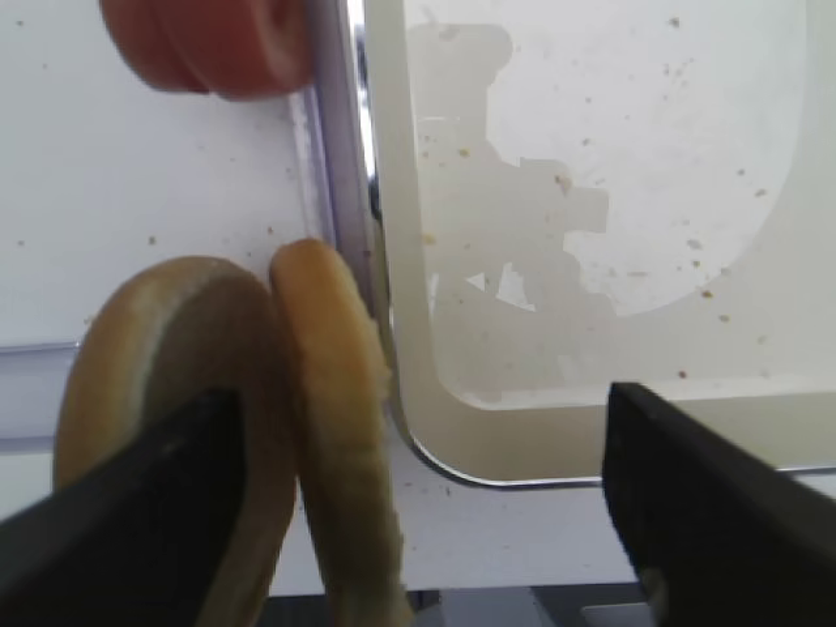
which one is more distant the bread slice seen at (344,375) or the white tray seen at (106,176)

the white tray

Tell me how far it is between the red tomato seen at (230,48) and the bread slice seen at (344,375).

around 5.9 centimeters

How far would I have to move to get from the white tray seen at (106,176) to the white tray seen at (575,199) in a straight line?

around 12.7 centimeters

